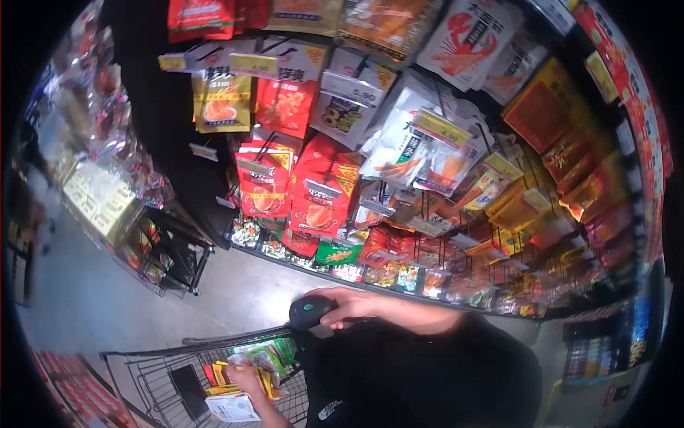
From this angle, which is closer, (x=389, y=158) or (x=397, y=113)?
(x=397, y=113)

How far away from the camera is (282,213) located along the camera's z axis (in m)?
0.748

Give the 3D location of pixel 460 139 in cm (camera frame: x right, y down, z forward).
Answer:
(19.8, -14.7, 31.1)

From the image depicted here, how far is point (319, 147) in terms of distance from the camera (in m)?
0.640

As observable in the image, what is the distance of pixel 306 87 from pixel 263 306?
1238mm

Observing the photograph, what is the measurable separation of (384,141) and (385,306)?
348 millimetres

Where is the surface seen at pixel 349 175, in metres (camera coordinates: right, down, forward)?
(0.020, -0.151, 0.637)

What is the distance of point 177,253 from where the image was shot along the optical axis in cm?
114.8

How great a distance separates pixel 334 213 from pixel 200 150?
0.462m

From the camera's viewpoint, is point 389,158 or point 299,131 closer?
point 389,158

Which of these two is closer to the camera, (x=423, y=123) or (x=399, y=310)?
(x=423, y=123)

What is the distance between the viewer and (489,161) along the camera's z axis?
329 millimetres

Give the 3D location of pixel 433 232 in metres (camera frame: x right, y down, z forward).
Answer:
(0.270, 0.015, 0.618)

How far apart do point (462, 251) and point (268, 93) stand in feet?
3.921

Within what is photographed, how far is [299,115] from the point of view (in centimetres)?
50.4

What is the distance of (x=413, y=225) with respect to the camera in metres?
0.613

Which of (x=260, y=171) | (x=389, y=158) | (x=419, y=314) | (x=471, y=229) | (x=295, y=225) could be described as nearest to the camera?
(x=419, y=314)

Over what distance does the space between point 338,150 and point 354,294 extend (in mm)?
420

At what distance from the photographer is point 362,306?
392 mm

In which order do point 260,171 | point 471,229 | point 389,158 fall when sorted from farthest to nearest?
point 471,229
point 260,171
point 389,158

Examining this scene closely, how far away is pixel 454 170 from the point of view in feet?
1.808

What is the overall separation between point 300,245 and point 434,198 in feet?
2.042

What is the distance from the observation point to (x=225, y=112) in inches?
17.87
